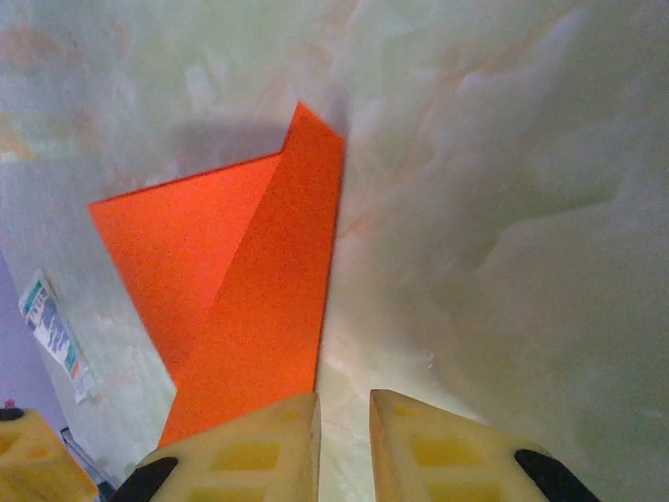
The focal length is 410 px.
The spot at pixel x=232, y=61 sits 11.6 cm from the camera.
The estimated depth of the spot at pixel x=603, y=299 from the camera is 6.8 cm.
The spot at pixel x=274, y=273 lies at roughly 10.4 cm from the camera.
